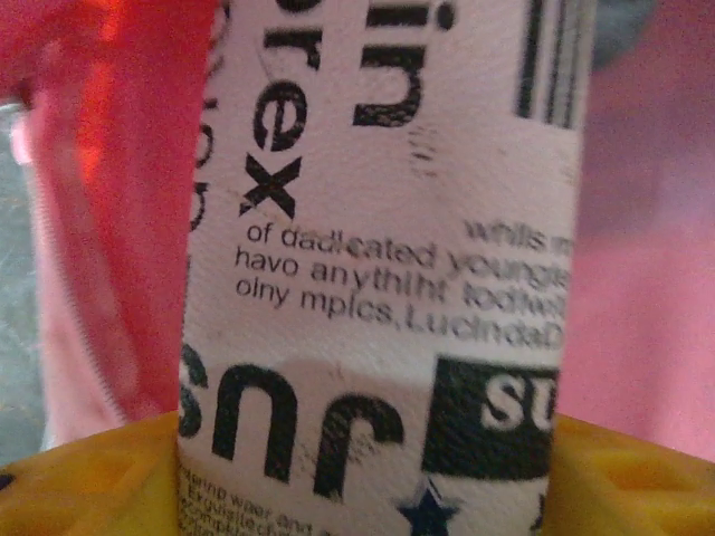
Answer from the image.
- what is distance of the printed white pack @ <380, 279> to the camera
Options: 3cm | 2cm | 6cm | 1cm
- 6cm
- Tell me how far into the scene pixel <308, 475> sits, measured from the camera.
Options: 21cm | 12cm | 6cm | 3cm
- 6cm
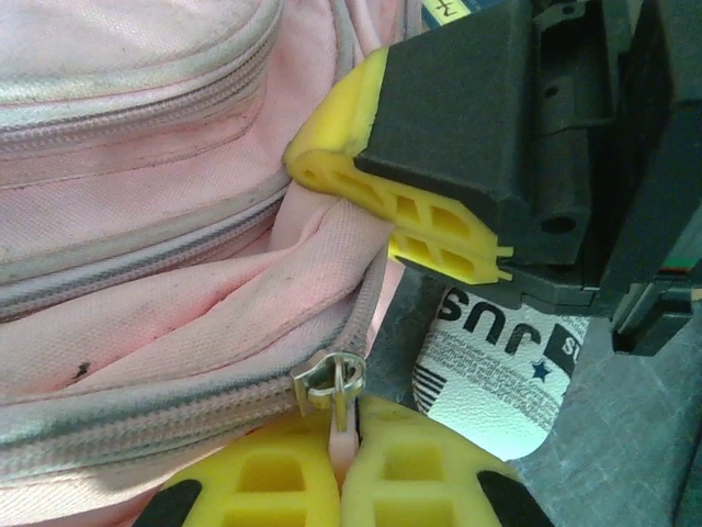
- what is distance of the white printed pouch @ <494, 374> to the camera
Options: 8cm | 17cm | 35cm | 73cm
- 17cm
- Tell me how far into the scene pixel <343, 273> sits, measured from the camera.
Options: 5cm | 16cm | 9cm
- 9cm
